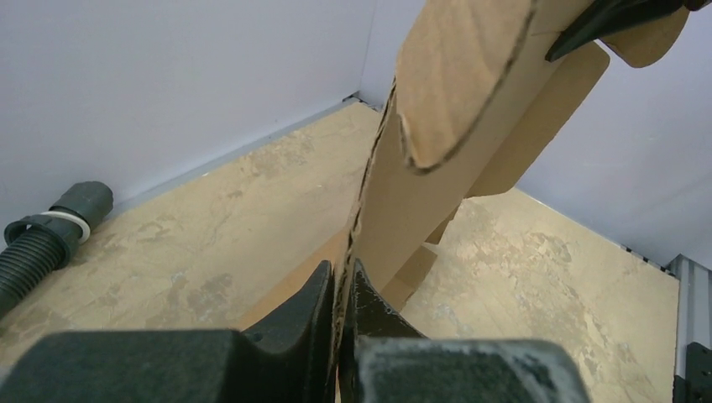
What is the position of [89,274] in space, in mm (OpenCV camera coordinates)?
(-326, 86, 431)

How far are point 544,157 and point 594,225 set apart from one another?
0.17 metres

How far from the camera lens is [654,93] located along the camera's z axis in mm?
551

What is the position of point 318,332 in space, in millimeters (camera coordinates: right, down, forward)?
(-9, 27, 76)

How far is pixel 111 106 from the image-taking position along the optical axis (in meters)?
0.46

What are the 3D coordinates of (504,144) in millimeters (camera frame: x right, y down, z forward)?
(133, -54, 335)

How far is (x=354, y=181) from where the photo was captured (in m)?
0.64

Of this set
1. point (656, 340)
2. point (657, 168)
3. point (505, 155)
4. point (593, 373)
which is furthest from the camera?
point (657, 168)

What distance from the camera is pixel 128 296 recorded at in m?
0.42

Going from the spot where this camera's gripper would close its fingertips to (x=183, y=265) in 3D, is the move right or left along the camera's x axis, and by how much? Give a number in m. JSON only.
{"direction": "left", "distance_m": 0.220}

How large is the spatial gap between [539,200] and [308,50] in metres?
0.55

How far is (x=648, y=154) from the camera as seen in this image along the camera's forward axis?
23.32 inches

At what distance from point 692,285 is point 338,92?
2.499 ft

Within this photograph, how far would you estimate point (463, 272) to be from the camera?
53.6 cm

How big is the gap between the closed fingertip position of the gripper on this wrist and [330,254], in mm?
367

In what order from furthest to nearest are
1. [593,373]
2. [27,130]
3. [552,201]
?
[552,201]
[593,373]
[27,130]

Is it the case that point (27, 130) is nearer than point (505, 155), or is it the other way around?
point (505, 155)

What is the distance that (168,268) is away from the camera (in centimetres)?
45.5

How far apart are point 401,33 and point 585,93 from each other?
21.76 inches

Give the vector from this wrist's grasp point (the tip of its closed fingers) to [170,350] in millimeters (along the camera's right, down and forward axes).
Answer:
(-10, -11, -116)

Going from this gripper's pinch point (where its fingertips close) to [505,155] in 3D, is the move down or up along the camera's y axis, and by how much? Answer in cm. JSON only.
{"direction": "up", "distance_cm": 7.0}

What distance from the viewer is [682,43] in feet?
1.66

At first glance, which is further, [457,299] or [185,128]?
[185,128]

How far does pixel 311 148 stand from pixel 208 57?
0.762 ft

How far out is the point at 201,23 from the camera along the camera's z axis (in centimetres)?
49.6

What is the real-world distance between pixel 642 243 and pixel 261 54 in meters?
0.77

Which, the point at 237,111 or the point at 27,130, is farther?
the point at 237,111
